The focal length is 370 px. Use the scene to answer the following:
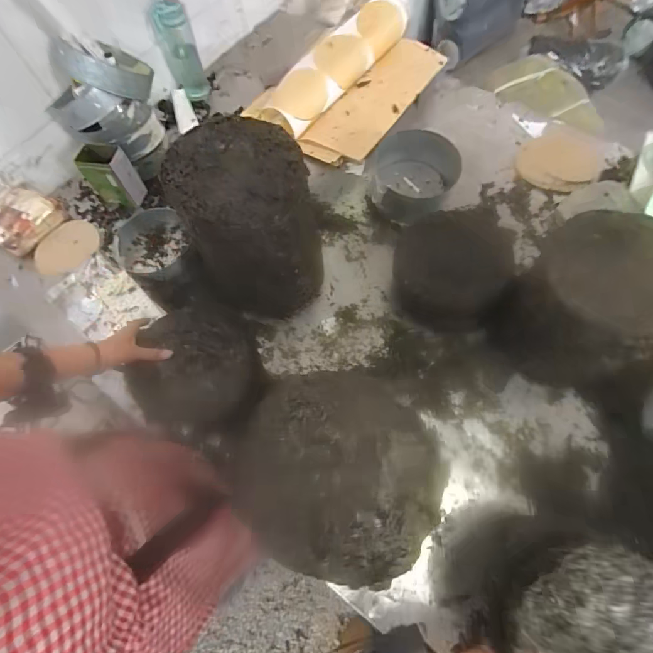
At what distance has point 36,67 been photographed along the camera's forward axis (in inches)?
29.19

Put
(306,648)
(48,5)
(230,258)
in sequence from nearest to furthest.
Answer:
(230,258), (48,5), (306,648)

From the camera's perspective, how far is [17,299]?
78.1cm

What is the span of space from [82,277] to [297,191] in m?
0.546

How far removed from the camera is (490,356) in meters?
0.714

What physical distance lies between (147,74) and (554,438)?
1061 mm

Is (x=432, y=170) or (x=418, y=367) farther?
(x=432, y=170)

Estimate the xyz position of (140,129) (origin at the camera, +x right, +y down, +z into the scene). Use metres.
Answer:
(-0.403, -0.427, 0.806)

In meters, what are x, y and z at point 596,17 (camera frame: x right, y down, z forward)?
(1.397, -1.599, 1.932)

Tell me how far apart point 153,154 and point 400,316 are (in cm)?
67.0

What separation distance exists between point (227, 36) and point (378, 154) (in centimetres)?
61.9

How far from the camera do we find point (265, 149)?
54.6 centimetres

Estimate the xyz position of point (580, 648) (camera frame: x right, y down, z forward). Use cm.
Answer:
(27.7, 35.2, 40.7)

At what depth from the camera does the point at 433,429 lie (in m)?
0.680

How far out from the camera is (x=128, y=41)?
34.73 inches

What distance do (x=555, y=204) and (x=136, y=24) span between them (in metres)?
1.041

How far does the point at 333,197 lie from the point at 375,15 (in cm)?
46.2

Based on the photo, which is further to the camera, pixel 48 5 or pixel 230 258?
pixel 48 5

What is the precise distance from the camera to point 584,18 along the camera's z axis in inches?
76.72

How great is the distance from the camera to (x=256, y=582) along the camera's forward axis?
1.114 m

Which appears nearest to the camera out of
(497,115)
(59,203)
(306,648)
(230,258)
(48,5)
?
(230,258)

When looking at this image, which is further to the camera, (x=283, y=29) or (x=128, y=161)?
(x=283, y=29)

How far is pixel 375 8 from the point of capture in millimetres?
902
